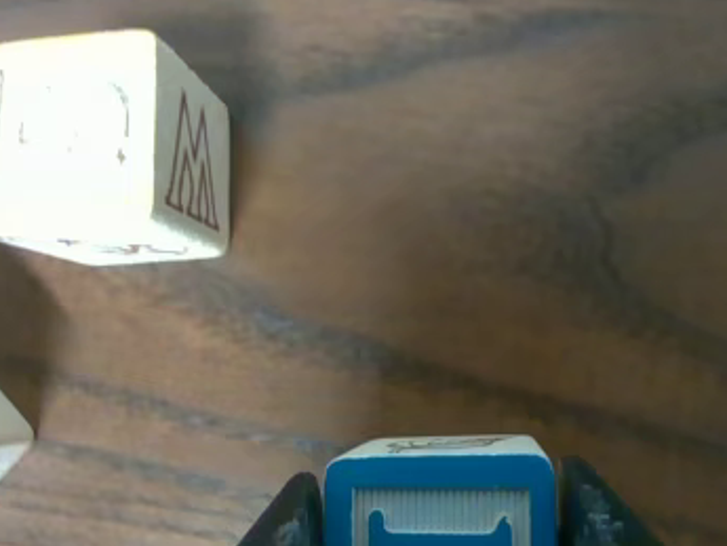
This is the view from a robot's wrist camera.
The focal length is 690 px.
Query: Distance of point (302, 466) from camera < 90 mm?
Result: Nope
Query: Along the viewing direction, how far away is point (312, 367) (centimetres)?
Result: 12.5
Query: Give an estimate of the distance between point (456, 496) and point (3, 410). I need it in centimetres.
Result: 9.0
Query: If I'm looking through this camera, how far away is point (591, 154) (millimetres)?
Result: 122
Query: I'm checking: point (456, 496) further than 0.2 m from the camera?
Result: Nope
